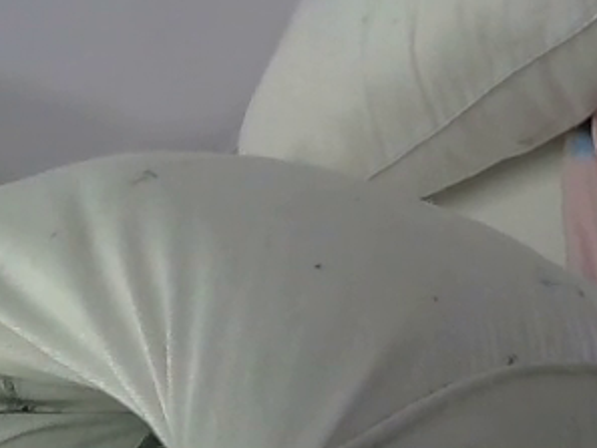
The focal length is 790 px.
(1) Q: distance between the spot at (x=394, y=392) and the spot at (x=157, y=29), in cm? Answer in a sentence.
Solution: The distance from the spot at (x=394, y=392) to the spot at (x=157, y=29) is 89.8 cm.
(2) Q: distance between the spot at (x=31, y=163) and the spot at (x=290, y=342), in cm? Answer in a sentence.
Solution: The distance from the spot at (x=31, y=163) to the spot at (x=290, y=342) is 115.0 cm.
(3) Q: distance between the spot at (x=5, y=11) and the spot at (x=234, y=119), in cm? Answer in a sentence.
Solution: The distance from the spot at (x=5, y=11) to the spot at (x=234, y=119) is 31.4 cm.
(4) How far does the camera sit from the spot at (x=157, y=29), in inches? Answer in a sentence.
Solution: The depth of the spot at (x=157, y=29) is 37.5 in.
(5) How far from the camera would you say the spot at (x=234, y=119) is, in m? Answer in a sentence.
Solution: From the lens, the spot at (x=234, y=119) is about 1.065 m away.
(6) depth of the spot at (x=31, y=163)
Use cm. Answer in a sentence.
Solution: The spot at (x=31, y=163) has a depth from the camera of 118.2 cm.
